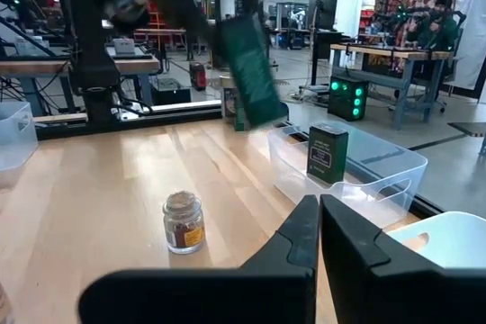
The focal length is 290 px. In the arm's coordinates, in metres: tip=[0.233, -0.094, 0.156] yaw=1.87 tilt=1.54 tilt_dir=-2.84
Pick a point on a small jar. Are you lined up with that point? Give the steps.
Small jar: pixel (184, 221)
Where the gripper would land, going straight down: below the image
Error right in the image ≈ -0.112 m
Error up in the image ≈ 0.158 m
Image right, in the arm's axes = (cos(yaw), sin(yaw)) = (cos(1.87), sin(1.87)) = (-0.295, 0.956)
Image up, in the arm's axes = (-sin(yaw), cos(yaw)) = (-0.956, -0.295)
Move = error right × image right + error up × image up = -0.112 × (-0.295, 0.956) + 0.158 × (-0.956, -0.295) = (-0.118, -0.154) m
Target = tip + move = (0.233, -0.094) + (-0.118, -0.154) = (0.115, -0.248) m
Length of the move = √((-0.118)² + (-0.154)²) = 0.194 m
Lined up (within 0.02 m)? 0.194 ≥ 0.02, so no
